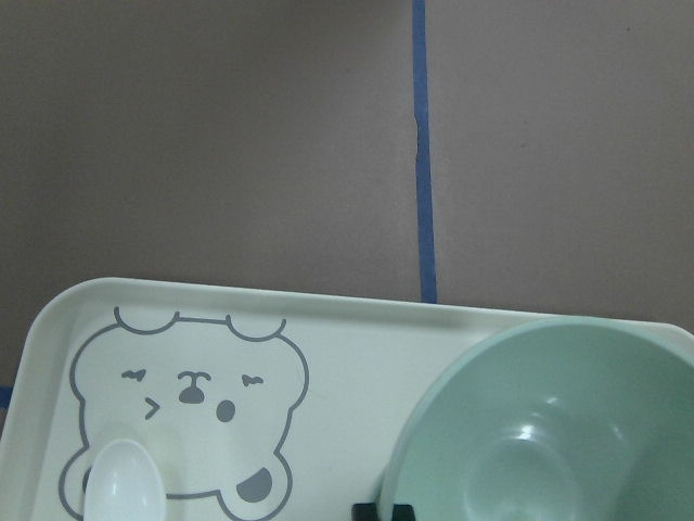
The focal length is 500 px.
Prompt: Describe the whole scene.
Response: A white tray with rounded corners and a grey cartoon bear drawing sits on a grey-brown surface marked with blue tape. A pale green bowl is at the right, over the tray, with dark gripper tips at its rim. A smooth white, rounded object that looks like the end of a spoon lies over the lower left of the bear drawing.

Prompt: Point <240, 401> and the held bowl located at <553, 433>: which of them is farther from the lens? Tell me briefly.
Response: I think point <240, 401>.

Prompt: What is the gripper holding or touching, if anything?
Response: The dark gripper tips are at the rim of the pale green bowl and appear to be gripping it.

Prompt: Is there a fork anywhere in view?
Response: No, there's no fork in view.

